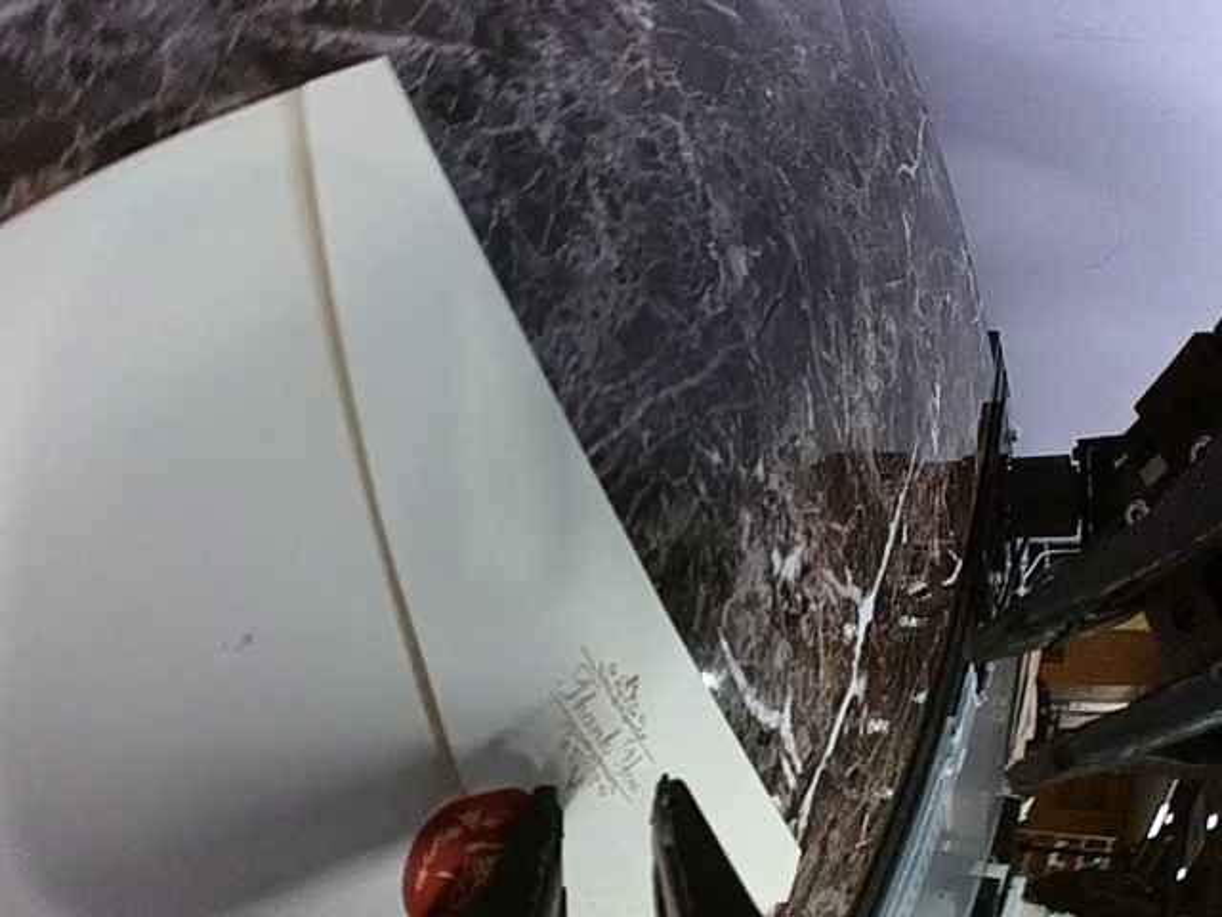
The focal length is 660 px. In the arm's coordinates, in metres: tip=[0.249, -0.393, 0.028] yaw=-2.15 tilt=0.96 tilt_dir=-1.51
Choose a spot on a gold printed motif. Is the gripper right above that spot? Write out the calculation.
Gold printed motif: at (606, 721)
Going straight down, the gripper lands at: (558, 790)
Gap right in the picture ≈ 0.011 m
Gap up in the picture ≈ 0.011 m
Picture right, in the arm's axes = (cos(yaw), sin(yaw)) = (cos(-2.15), sin(-2.15)) = (-0.547, -0.837)
Picture up, in the arm's axes = (-sin(yaw), cos(yaw)) = (0.837, -0.547)
Move = gap right × picture right + gap up × picture up = 0.011 × (-0.547, -0.837) + 0.011 × (0.837, -0.547) = (0.003, -0.015) m
Goal = tip + move = (0.249, -0.393) + (0.003, -0.015) = (0.252, -0.408) m
Length of the move = √(0.003² + (-0.015)²) = 0.015 m
Lined up (within 0.02 m)? 0.015 < 0.02, so yes
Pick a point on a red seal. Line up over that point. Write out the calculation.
Red seal: at (464, 858)
Going straight down, the gripper lands at: (558, 790)
Gap right in the picture ≈ -0.023 m
Gap up in the picture ≈ -0.004 m
Picture right, in the arm's axes = (cos(yaw), sin(yaw)) = (cos(-2.15), sin(-2.15)) = (-0.547, -0.837)
Picture up, in the arm's axes = (-sin(yaw), cos(yaw)) = (0.837, -0.547)
Move = gap right × picture right + gap up × picture up = -0.023 × (-0.547, -0.837) + (-0.004) × (0.837, -0.547) = (0.009, 0.021) m
Goal = tip + move = (0.249, -0.393) + (0.009, 0.021) = (0.258, -0.372) m
Length of the move = √(0.009² + 0.021²) = 0.023 m
Lined up to begin with (within 0.02 m)? 0.023 ≥ 0.02, so no
